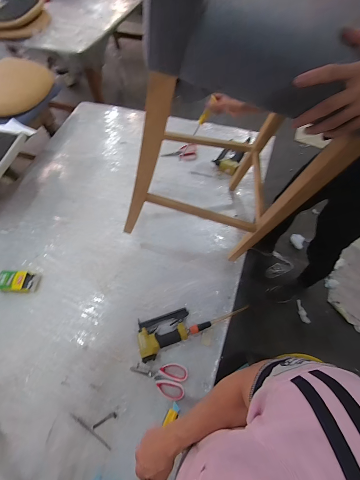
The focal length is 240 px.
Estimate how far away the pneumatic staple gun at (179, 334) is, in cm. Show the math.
Edges: (142, 361), (210, 321)
Actual size across the line of sight ≈ 27.4 cm
Apparent size = √((210 − 142)² + (361 − 321)²) = 79 px
Depth = focal length × actual size ÷ apparent size = 240 × 27.4 ÷ 79 = 83.2 cm
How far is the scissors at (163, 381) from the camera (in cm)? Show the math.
Edges: (138, 364), (183, 398)
Actual size across the line of sight ≈ 18.3 cm
Apparent size = √((183 − 138)² + (398 − 364)²) = 56 px
Depth = focal length × actual size ÷ apparent size = 240 × 18.3 ÷ 56 = 78.4 cm
